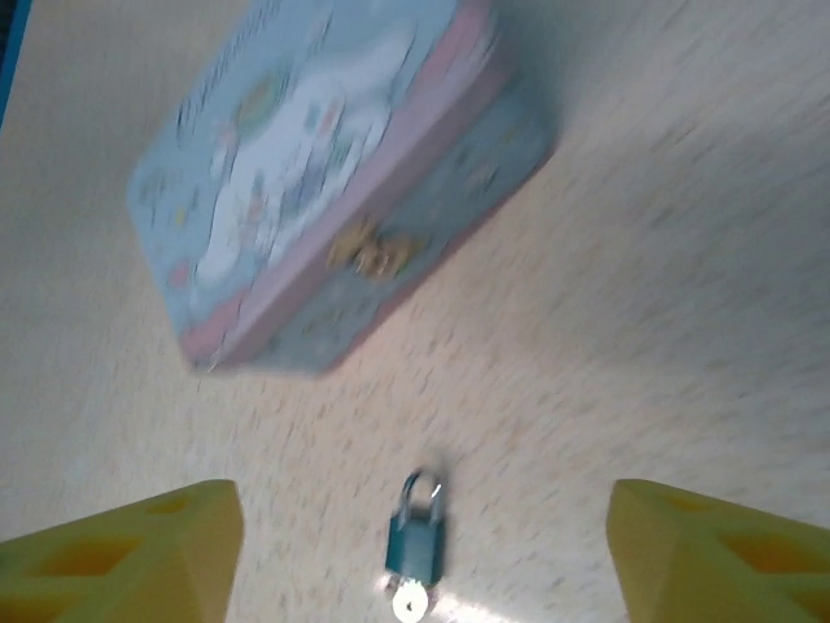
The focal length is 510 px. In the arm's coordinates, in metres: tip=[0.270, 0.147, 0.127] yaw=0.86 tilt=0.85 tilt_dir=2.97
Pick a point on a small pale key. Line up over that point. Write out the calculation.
Small pale key: pixel (413, 604)
Going straight down, the gripper lands at: (582, 469)
Error right in the picture: about -0.077 m
Error up in the picture: about -0.058 m
Picture right, in the arm's axes = (cos(yaw), sin(yaw)) = (cos(0.86), sin(0.86)) = (0.652, 0.758)
Picture up, in the arm's axes = (-sin(yaw), cos(yaw)) = (-0.758, 0.652)
Move = error right * picture right + error up * picture up = -0.077 * (0.652, 0.758) + (-0.058) * (-0.758, 0.652) = (-0.006, -0.096) m
New position = tip + move = (0.270, 0.147) + (-0.006, -0.096) = (0.264, 0.051) m
Distance to move = sqrt((-0.006)^2 + (-0.096)^2) = 0.096 m
Lined up before moving (within 0.02 m)? 0.096 >= 0.02, so no
